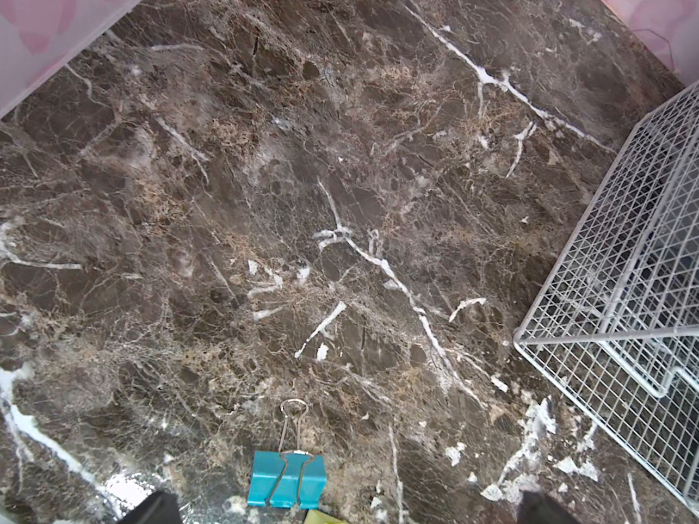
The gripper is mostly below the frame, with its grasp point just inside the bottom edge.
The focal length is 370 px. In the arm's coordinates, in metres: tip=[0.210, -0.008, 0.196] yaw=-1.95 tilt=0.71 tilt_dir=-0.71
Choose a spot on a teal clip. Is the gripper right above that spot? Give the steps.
Teal clip: pixel (288, 479)
Spot straight below the gripper: (283, 427)
Offset right in the image ~ 0.003 m
Offset up in the image ~ -0.029 m
Image right, in the arm's axes = (cos(yaw), sin(yaw)) = (cos(-1.95), sin(-1.95)) = (-0.370, -0.929)
Image up, in the arm's axes = (-sin(yaw), cos(yaw)) = (0.929, -0.370)
Move = offset right * image right + offset up * image up = 0.003 * (-0.370, -0.929) + (-0.029) * (0.929, -0.370) = (-0.028, 0.008) m
Target = tip + move = (0.210, -0.008) + (-0.028, 0.008) = (0.182, 0.000) m
Length of the move = sqrt((-0.028)**2 + 0.008**2) = 0.029 m
Lined up (within 0.02 m)? 0.029 >= 0.02, so no
